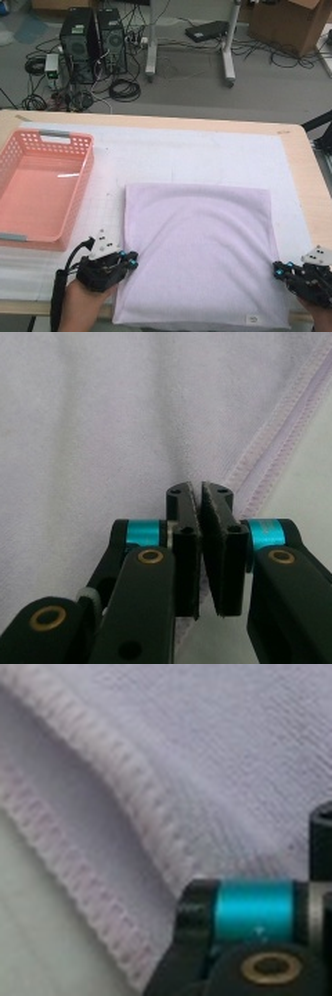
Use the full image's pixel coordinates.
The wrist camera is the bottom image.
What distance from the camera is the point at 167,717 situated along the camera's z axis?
0.119 m

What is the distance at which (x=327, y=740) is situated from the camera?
11.8 cm

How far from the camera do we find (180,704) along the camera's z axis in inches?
4.78

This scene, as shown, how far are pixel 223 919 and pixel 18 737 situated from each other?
47mm

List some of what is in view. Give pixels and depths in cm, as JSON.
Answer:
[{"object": "stitched hem", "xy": [86, 743], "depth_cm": 10.2}]

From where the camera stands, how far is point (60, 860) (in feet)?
0.368

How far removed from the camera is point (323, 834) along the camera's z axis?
0.298 feet

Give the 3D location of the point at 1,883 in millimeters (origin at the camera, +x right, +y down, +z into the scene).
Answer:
(-24, 8, 116)

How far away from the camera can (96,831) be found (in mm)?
101

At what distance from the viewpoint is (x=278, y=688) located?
0.418ft

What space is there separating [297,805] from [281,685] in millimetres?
30

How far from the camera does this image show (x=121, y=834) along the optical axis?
10.1 centimetres

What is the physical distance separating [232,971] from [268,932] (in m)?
0.011

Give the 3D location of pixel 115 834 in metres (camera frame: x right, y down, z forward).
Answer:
(-0.006, 0.001, 0.101)
